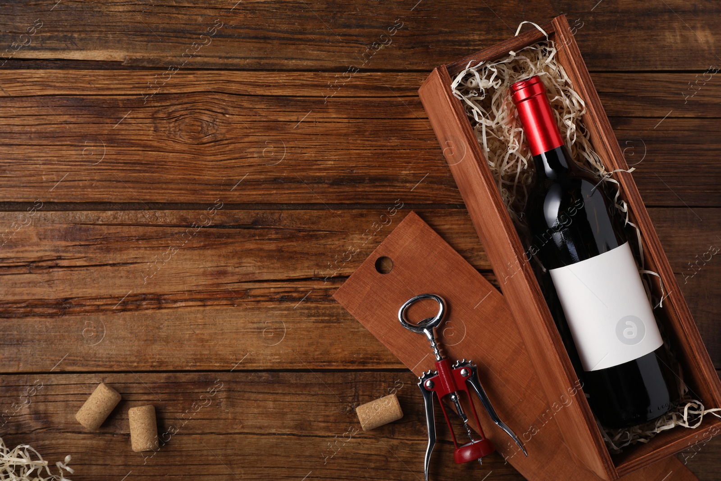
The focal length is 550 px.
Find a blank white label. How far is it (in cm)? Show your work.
Location: (606, 309)
Edges: (590, 258), (625, 362)
Apparent size = sqrt((625 - 590)^2 + (362 - 258)^2) = 110 px
True size ≈ 8.6 cm
Depth = focal length * true size / apparent size = 550 * 8.6 / 110 = 43.0 cm
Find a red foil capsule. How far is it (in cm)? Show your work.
Location: (536, 115)
Edges: (523, 80), (547, 151)
Apparent size = sqrt((547 - 523)^2 + (151 - 80)^2) = 75 px
True size ≈ 6.0 cm
Depth = focal length * true size / apparent size = 550 * 6.0 / 75 = 44.0 cm
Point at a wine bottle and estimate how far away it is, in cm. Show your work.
Location: (592, 275)
Edges: (522, 81), (644, 419)
Apparent size = sqrt((644 - 522)^2 + (419 - 81)^2) = 359 px
True size ≈ 29.1 cm
Depth = focal length * true size / apparent size = 550 * 29.1 / 359 = 44.6 cm
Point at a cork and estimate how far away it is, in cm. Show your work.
Location: (379, 412)
Edges: (358, 419), (400, 405)
Apparent size = sqrt((400 - 358)^2 + (419 - 405)^2) = 44 px
True size ≈ 4.3 cm
Depth = focal length * true size / apparent size = 550 * 4.3 / 44 = 53.8 cm
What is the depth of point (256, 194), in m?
0.560
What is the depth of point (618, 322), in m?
0.427
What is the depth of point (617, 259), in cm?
42.9
